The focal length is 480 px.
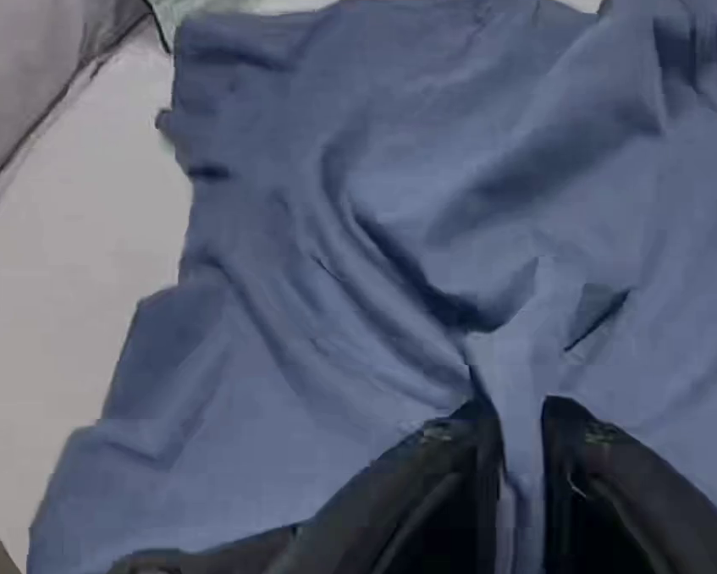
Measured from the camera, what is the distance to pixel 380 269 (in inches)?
6.58

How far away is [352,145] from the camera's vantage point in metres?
0.204

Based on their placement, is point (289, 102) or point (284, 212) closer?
point (284, 212)

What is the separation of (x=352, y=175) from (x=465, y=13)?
13.2cm

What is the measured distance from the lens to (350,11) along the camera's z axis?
26.5 cm

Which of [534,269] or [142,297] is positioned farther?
[142,297]

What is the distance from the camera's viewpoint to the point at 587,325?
0.136 m

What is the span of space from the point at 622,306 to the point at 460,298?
0.171 feet

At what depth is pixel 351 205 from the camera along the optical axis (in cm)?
18.1

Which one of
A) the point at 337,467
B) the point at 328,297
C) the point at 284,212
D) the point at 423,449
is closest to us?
the point at 423,449

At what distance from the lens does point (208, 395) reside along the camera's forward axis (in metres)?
0.176

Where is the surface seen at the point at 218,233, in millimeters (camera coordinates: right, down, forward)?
(-62, -21, 210)

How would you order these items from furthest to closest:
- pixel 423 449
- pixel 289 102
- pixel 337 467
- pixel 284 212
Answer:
pixel 289 102 > pixel 284 212 > pixel 337 467 > pixel 423 449

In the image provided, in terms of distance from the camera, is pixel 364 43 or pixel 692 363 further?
pixel 364 43

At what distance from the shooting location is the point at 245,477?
0.157 meters

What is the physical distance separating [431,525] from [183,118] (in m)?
0.267

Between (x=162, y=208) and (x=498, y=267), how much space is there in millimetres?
183

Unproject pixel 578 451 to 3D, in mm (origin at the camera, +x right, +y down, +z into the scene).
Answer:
(38, 32, 79)

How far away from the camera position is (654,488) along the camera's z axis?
2.56 inches

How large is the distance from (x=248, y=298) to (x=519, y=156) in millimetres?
113

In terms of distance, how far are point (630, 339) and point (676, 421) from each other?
0.097ft

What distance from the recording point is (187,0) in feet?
1.065

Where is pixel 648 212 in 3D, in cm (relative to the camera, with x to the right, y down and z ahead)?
(10.0, -2.5, 14.5)
